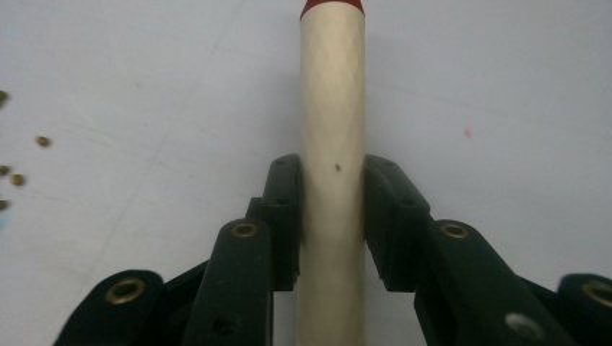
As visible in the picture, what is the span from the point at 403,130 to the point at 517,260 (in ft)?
0.230

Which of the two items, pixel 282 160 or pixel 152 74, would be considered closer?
pixel 282 160

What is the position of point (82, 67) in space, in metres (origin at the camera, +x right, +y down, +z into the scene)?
(-0.114, -0.054, 0.159)

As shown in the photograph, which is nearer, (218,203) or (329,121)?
(329,121)

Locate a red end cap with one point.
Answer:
(312, 3)

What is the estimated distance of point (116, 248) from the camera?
121mm

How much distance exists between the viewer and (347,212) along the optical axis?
0.295 ft

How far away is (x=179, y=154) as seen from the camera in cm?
13.9

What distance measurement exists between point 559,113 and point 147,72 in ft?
0.674

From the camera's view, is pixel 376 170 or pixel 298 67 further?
pixel 298 67

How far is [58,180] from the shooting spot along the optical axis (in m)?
0.133

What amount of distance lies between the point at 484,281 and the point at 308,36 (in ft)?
0.264

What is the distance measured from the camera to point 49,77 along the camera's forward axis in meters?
0.156

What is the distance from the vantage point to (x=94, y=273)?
4.62 inches

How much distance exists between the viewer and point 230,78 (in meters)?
0.157

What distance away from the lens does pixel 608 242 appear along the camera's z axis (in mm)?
126

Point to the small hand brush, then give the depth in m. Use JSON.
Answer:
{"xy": [331, 144], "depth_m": 0.092}

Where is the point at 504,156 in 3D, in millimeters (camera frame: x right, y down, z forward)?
(90, -7, 142)

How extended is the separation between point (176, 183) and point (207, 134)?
0.086 ft
